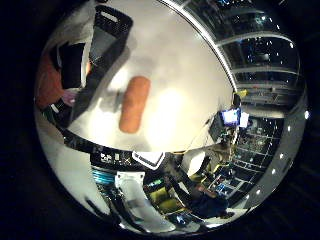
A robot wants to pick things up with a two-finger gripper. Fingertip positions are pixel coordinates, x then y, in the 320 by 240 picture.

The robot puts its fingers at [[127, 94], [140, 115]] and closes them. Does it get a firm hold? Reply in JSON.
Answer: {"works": false, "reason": "too_narrow"}

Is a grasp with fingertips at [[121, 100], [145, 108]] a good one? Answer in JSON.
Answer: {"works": true}

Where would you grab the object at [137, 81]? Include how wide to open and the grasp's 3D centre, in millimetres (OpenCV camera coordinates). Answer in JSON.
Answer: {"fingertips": [[121, 101], [145, 107]], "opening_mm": 90, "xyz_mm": [-125, 15, 248]}

